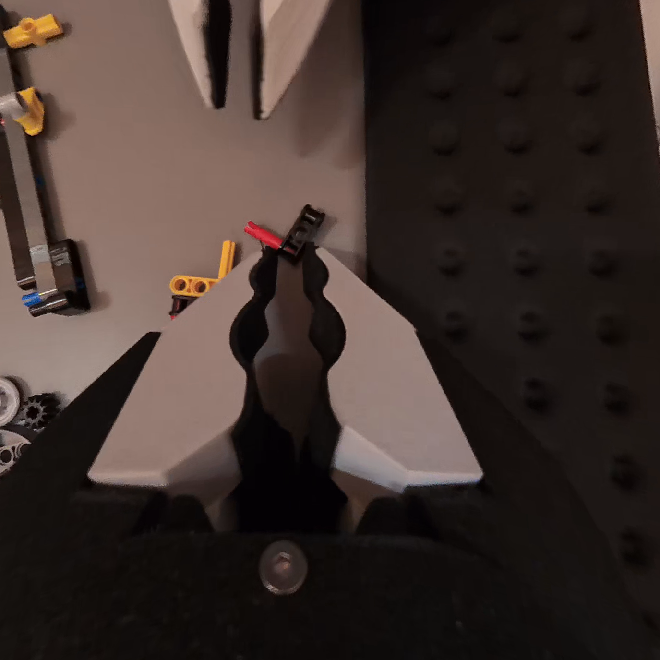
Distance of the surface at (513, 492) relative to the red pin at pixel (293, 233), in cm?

~10.8 cm

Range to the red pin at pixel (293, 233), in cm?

~14.4 cm

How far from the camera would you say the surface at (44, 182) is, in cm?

~15.0 cm

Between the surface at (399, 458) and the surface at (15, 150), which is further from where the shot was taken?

the surface at (15, 150)

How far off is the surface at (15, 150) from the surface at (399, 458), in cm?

~18.8 cm

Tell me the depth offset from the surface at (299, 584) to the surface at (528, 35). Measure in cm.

~8.5 cm

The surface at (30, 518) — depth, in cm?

~5.6 cm

